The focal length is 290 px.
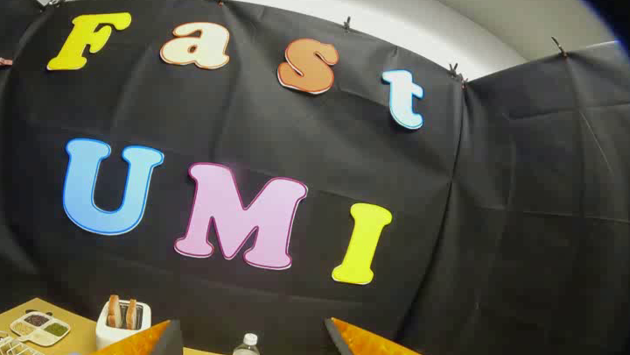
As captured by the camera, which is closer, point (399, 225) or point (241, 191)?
point (241, 191)

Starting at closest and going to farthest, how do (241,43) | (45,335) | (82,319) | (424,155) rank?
(45,335) → (82,319) → (241,43) → (424,155)

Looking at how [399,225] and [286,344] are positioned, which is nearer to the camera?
[286,344]

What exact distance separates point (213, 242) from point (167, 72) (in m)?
0.633

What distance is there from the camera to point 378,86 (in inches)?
38.91

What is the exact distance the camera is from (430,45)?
1.150m

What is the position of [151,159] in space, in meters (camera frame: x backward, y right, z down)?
(-0.725, -0.460, -0.072)

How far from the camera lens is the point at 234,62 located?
0.842 metres

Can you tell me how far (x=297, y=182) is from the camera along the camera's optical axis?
2.791 feet

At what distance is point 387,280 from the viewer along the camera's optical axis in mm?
916

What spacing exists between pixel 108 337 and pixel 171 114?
2.320 feet

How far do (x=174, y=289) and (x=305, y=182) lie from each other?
0.538m

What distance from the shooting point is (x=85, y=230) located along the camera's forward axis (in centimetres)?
63.4

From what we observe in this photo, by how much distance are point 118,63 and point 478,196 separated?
1.393 metres

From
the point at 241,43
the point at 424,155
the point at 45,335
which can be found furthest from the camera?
the point at 424,155

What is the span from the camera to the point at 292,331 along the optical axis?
0.793m

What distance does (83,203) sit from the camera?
25.23 inches

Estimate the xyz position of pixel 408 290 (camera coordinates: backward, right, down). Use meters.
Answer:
(-0.942, 0.362, 0.455)

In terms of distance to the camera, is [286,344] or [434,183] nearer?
[286,344]

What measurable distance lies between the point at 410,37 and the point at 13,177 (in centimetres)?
170.6

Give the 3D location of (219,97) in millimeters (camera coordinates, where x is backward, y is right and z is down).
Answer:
(-813, -280, -286)

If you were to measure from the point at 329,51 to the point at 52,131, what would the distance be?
1.003 meters

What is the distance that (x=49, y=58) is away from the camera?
63.5 cm
